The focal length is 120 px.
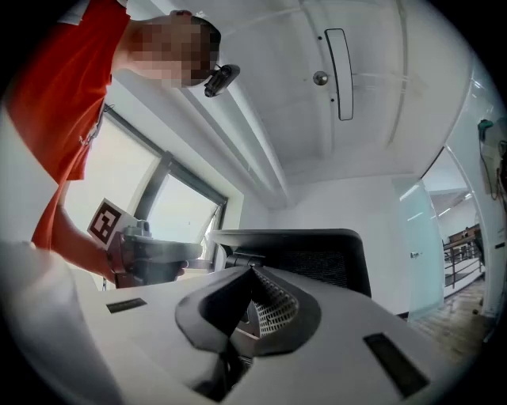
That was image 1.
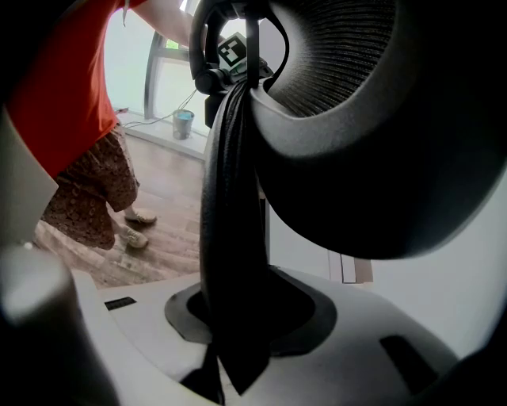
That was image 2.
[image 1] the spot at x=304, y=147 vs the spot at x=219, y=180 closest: The spot at x=219, y=180
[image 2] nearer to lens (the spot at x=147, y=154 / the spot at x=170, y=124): The spot at x=147, y=154
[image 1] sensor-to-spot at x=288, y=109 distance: 1.9 meters
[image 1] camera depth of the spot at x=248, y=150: 1.2 meters
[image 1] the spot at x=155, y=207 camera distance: 1.0 meters
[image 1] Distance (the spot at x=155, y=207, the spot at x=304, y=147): 3.1 meters
